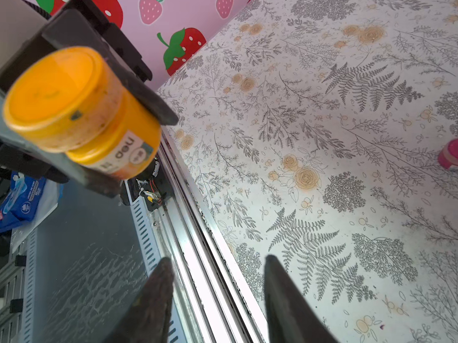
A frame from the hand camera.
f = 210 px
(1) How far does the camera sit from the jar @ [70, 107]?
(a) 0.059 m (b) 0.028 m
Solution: (a)
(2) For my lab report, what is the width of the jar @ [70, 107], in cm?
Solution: 2.8 cm.
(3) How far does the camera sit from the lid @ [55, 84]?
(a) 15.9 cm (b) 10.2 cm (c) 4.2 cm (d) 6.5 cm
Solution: (d)
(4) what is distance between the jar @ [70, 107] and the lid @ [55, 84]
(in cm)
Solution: 1.3 cm.
